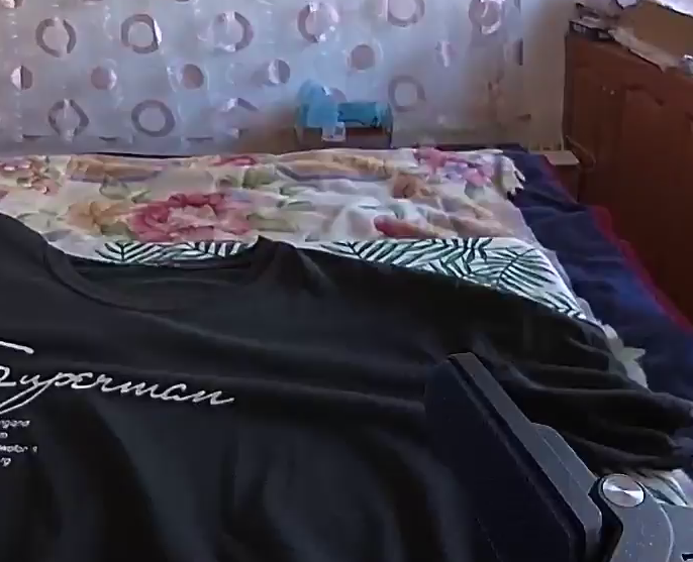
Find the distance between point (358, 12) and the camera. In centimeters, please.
about 195.7 cm

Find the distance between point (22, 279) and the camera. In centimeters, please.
about 42.6 cm

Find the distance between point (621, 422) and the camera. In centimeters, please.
about 33.6 cm

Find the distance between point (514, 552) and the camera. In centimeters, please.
about 8.6 cm

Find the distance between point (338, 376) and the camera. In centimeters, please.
about 38.4 cm

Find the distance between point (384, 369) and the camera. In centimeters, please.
about 38.9 cm

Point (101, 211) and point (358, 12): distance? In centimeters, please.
about 119.2 cm

